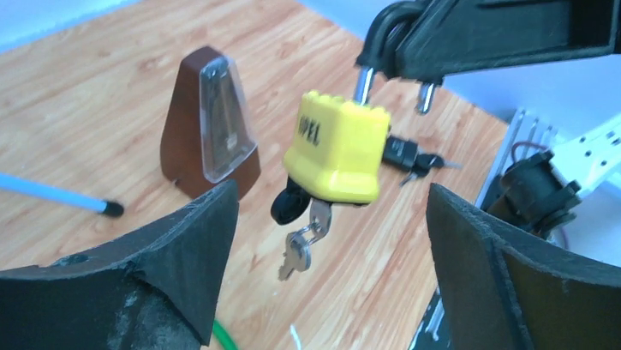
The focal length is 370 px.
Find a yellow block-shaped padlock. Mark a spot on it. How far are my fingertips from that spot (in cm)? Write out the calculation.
Where the fingertips would meet: pixel (332, 191), depth ~ 14.9 cm
Yellow block-shaped padlock: pixel (332, 157), depth ~ 13.4 cm
Forward = object depth - fingertip depth = 13.4 - 14.9 = -1.5 cm
Right of the fingertips ~ 0.0 cm
Down from the fingertips ~ -1.4 cm
Total distance = sqrt(forward**2 + right**2 + down**2) = sqrt((-1.5)**2 + 0.0**2 + (-1.4)**2) = 2.1 cm
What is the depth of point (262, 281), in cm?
43.3
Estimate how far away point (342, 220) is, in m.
0.508
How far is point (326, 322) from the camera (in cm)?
42.2
